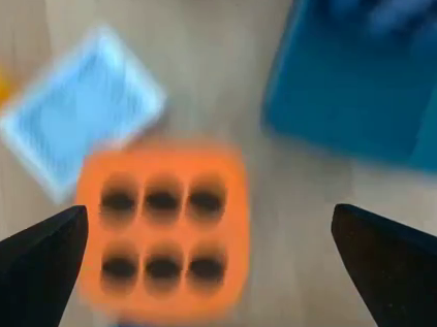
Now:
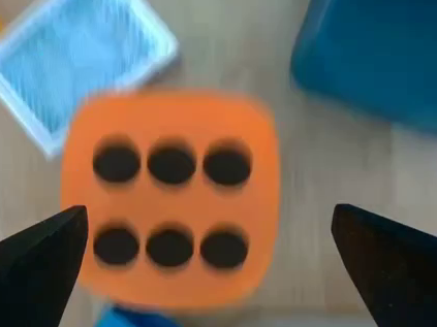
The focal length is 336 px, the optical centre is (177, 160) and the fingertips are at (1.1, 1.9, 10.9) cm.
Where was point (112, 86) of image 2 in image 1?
[111, 137]
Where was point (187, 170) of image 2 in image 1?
[175, 208]
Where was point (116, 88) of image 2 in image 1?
[115, 139]
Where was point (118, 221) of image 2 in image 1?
[119, 252]
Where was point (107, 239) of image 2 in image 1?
[111, 268]
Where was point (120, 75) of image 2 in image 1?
[118, 128]
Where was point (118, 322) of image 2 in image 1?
out of view
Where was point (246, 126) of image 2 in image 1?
[220, 169]
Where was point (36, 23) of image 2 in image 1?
[49, 86]
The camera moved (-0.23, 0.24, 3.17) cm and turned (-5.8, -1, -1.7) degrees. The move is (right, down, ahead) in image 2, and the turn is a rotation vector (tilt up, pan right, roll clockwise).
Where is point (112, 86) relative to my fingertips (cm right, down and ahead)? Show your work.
Same point in image 1: (111, 137)
Lens distortion: small
Without the rotation = (111, 137) rotated by (5.8, 1, 1.7) degrees = (118, 101)
Shift in y = 101 - 86 = 15 px
Pixels from centre = 101 - 160 = -59 px
Depth = (focal length * move down - pixels from centre * move ahead) / shift = (336 * 0.24 - (-59) * 3.17) / 15 = (80.64 - (-187.03)) / 15 = 267.67 / 15 = 17.8 cm
Right of the camera = (x - centre x) * depth / focal length = (112 - 177) * 17.8 / 336 = -3.4 cm
Down from the camera = (y - centre y) * depth / focal length = (86 - 160) * 17.8 / 336 = -3.9 cm
Offset = (right, down, depth) - fingertips = (-3.4, -3.9, 17.8) - (1.1, 1.9, 10.9) = (-4.5, -5.8, 6.9) cm
Would closing now pinch that exact spot? no
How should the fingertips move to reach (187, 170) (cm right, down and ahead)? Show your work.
Same point in image 1: (175, 208)
Lens distortion: small
Without the rotation = (175, 208) rotated by (5.8, 1, 1.7) degrees = (180, 174)
Shift in x = 180 - 187 = -7 px, too small to triangulate
Depth by eye ~ 11.4 cm
Right of the camera = (x - centre x) * depth / focal length = (187 - 177) * 11.4 / 336 = 0.3 cm
Down from the camera = (y - centre y) * depth / focal length = (170 - 160) * 11.4 / 336 = 0.3 cm
Offset = (right, down, depth) - fingertips = (0.3, 0.3, 11.4) - (1.1, 1.9, 10.9) = (-0.8, -1.6, 0.5) cm
Would closing now pinch that exact spot? maybe
